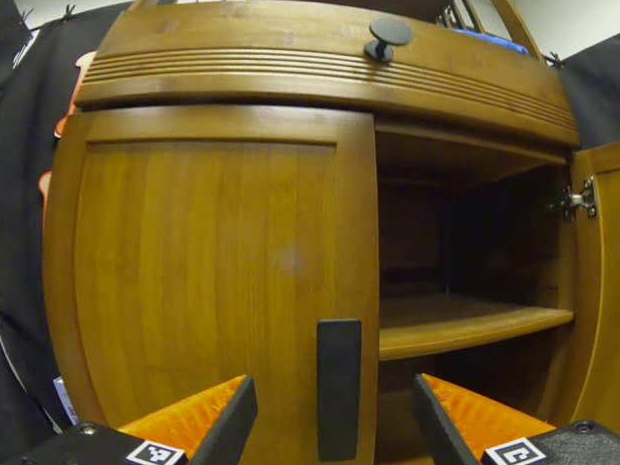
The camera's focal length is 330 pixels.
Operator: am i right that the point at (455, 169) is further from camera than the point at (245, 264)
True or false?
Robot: true
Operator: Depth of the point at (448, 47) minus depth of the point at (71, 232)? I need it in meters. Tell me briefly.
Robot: Depth difference is 0.058 meters.
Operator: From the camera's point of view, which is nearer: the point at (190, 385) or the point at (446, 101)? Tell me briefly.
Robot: The point at (190, 385).
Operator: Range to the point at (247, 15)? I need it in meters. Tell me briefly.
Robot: About 0.241 meters.
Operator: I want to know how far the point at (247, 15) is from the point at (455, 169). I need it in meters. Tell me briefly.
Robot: That's roughly 0.348 meters.
